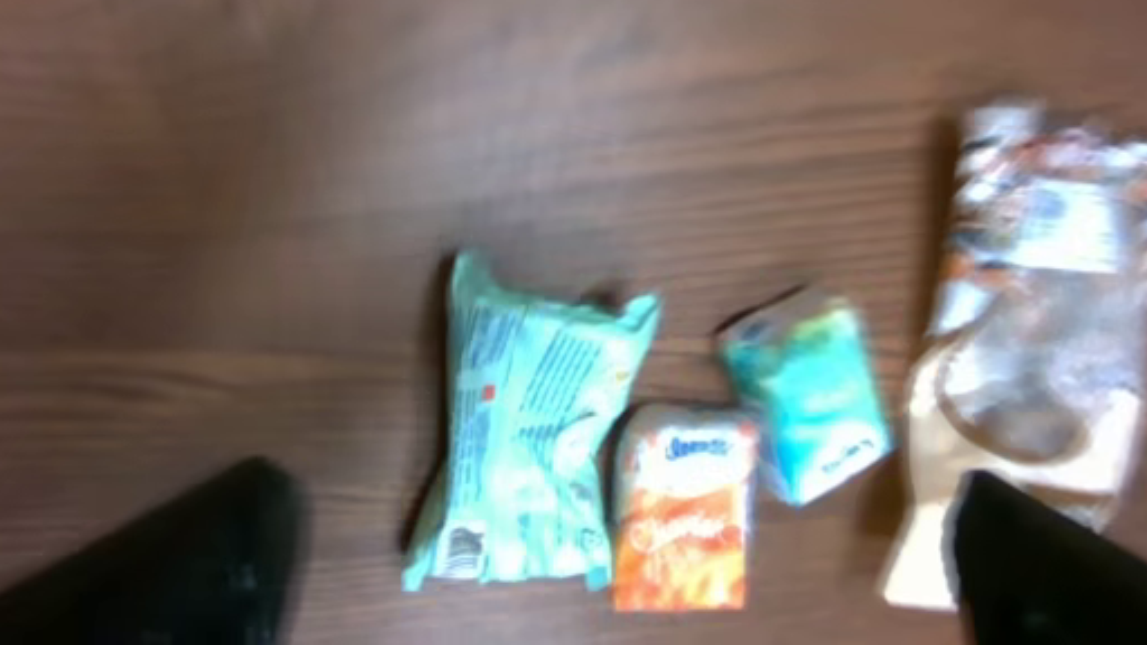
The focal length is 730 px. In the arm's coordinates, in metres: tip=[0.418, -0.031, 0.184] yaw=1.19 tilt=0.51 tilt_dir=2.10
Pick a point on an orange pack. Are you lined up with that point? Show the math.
Orange pack: pixel (688, 446)
Spot straight below the gripper: (464, 317)
Offset right in the image ≈ 0.083 m
Offset up in the image ≈ -0.053 m
Image right, in the arm's axes = (cos(yaw), sin(yaw)) = (cos(1.19), sin(1.19)) = (0.372, 0.928)
Image up, in the arm's axes = (-sin(yaw), cos(yaw)) = (-0.928, 0.372)
Move = offset right · image right + offset up · image up = 0.083 · (0.372, 0.928) + (-0.053) · (-0.928, 0.372) = (0.080, 0.057) m
Goal = tip + move = (0.418, -0.031) + (0.080, 0.057) = (0.498, 0.026) m
Distance to move = √(0.080² + 0.057²) = 0.098 m
Lined up (within 0.02 m)? 0.098 ≥ 0.02, so no
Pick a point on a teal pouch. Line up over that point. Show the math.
Teal pouch: pixel (543, 354)
Spot straight below the gripper: (464, 317)
Offset right in the image ≈ 0.026 m
Offset up in the image ≈ -0.013 m
Image right, in the arm's axes = (cos(yaw), sin(yaw)) = (cos(1.19), sin(1.19)) = (0.372, 0.928)
Image up, in the arm's axes = (-sin(yaw), cos(yaw)) = (-0.928, 0.372)
Move = offset right · image right + offset up · image up = 0.026 · (0.372, 0.928) + (-0.013) · (-0.928, 0.372) = (0.022, 0.019) m
Goal = tip + move = (0.418, -0.031) + (0.022, 0.019) = (0.440, -0.012) m
Distance to move = √(0.022² + 0.019²) = 0.029 m
Lined up before moving (within 0.02 m)? 0.029 ≥ 0.02, so no
